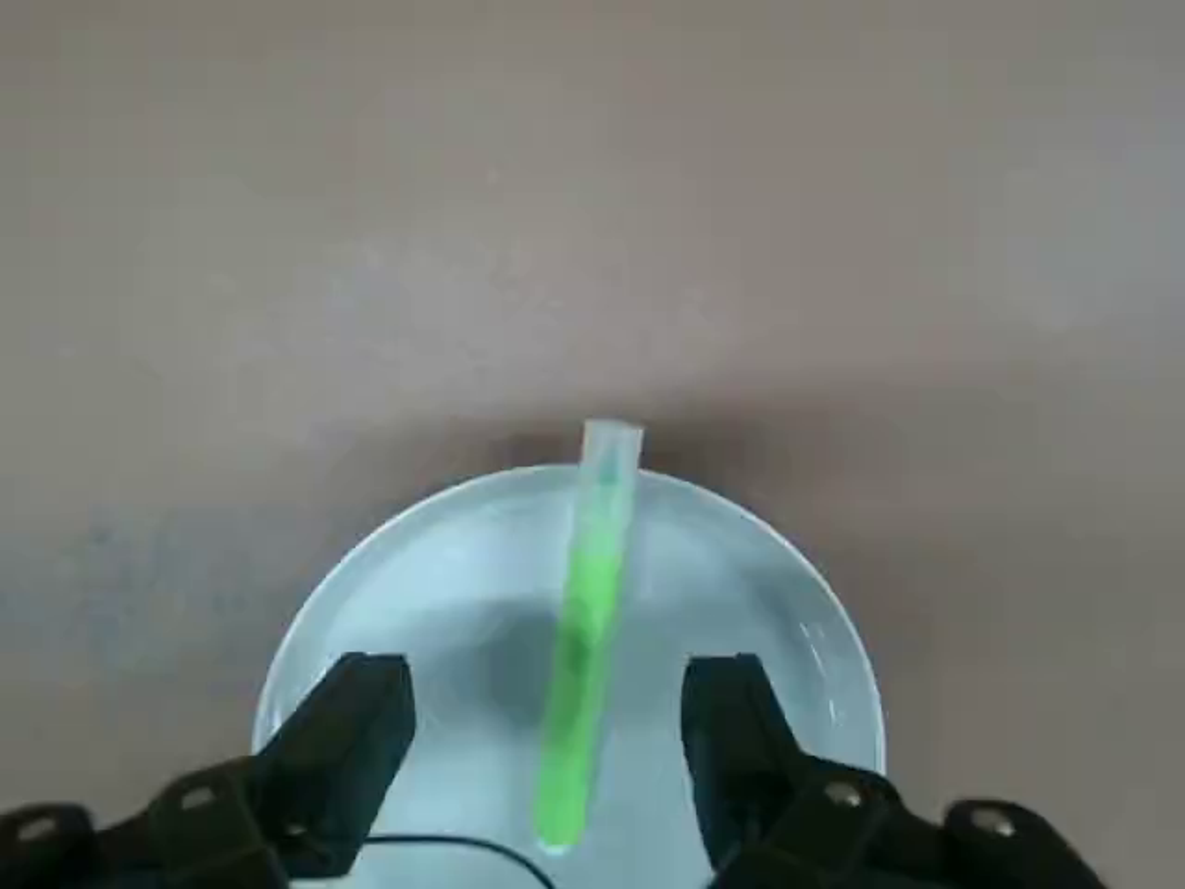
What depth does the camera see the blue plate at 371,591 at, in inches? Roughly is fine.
Roughly 8 in.
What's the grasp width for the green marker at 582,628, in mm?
My estimate is 16 mm.
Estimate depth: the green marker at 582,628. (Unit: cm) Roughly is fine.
Roughly 20 cm.
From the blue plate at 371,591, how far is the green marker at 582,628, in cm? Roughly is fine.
They're about 6 cm apart.
